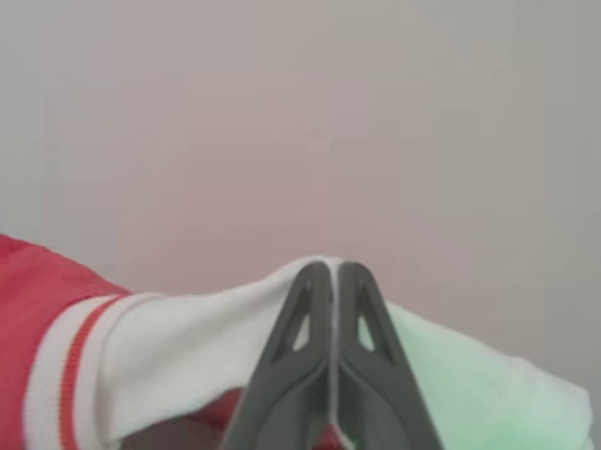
Prompt: Quick one: depth of pixel 540,2? A rough figure will do.
Response: 0.32 metres

Prompt: Quick one: depth of pixel 73,7? A rough figure will do.
Response: 0.39 metres

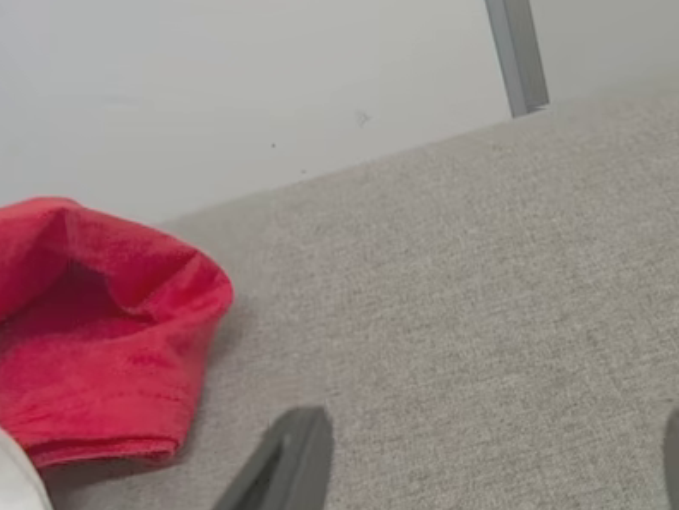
Prompt: Quick one: depth of pixel 480,255? A rough figure will do.
Response: 0.28 metres

Prompt: Quick one: depth of pixel 264,126? A rough figure will do.
Response: 0.58 metres

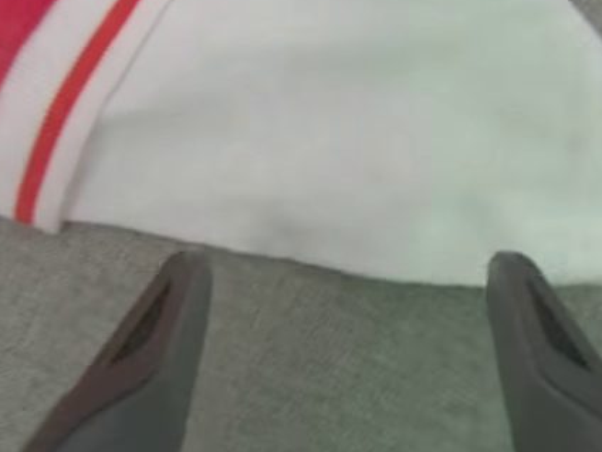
Prompt: Quick one: depth of pixel 541,364? A rough figure will do.
Response: 0.09 metres

Prompt: Quick one: depth of pixel 17,77? A rough figure will do.
Response: 0.13 metres

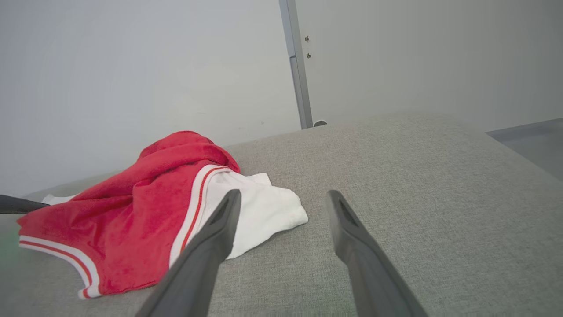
Prompt: Quick one: depth of the pale wall at 132,66? A rough figure will do.
Response: 0.48 metres

Prompt: Quick one: depth of the cushion at 418,175? A rough figure will do.
Response: 0.24 metres

